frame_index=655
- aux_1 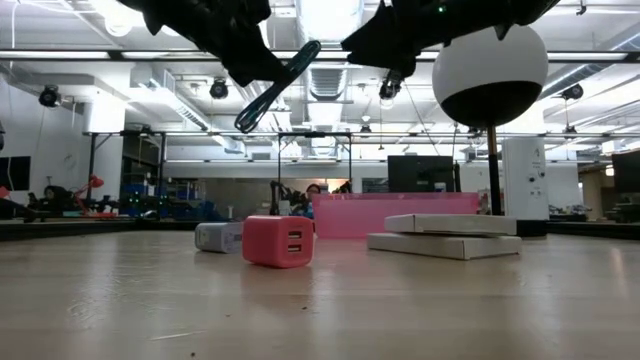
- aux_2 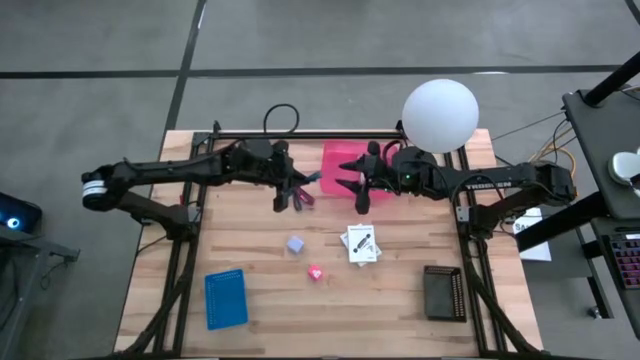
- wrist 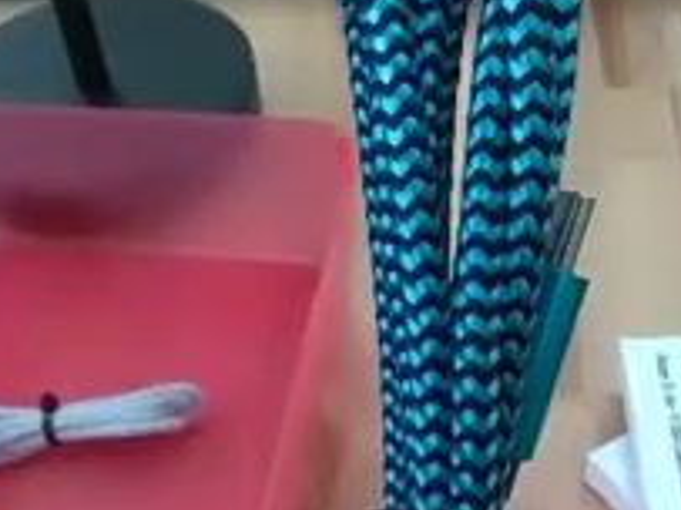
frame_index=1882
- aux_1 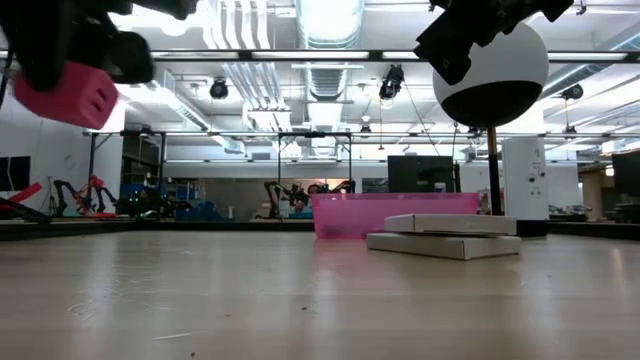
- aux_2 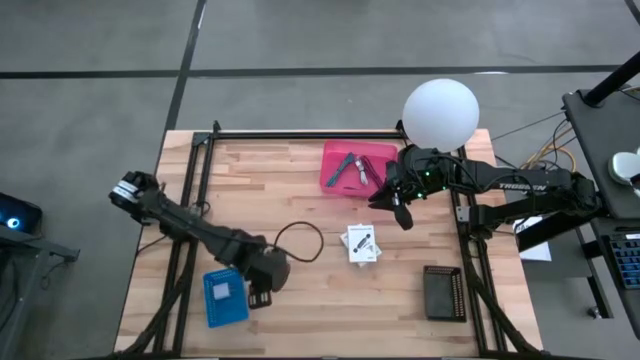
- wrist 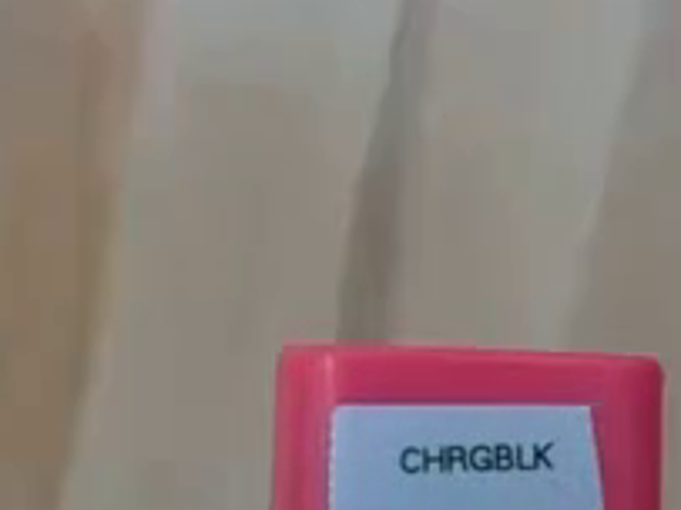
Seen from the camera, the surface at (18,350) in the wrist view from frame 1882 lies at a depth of 20.6 cm.
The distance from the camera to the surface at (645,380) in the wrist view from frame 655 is 35.9 cm.
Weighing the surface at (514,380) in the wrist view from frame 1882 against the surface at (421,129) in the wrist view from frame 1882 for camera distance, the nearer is the surface at (514,380) in the wrist view from frame 1882.
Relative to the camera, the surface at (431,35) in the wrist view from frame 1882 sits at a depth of 21.5 cm.
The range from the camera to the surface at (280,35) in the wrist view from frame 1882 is 21.0 cm.
